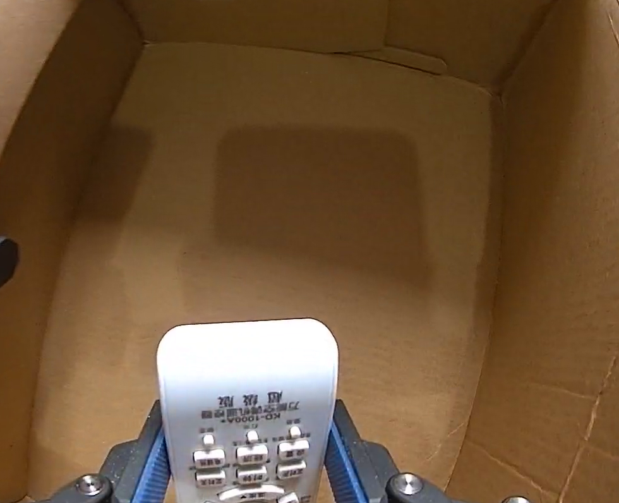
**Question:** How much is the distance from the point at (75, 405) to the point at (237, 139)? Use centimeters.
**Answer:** My estimate is 15.4 centimeters.

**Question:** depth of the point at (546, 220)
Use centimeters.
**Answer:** The camera is 12.7 centimeters from the point at (546, 220).

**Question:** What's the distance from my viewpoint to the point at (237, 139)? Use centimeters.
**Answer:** Its depth is about 18.3 centimeters.

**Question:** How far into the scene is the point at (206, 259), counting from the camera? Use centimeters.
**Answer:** I'd say 17.0 centimeters.

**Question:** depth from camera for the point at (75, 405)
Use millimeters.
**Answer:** 155 millimeters or so.

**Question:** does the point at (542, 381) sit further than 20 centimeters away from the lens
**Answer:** No.

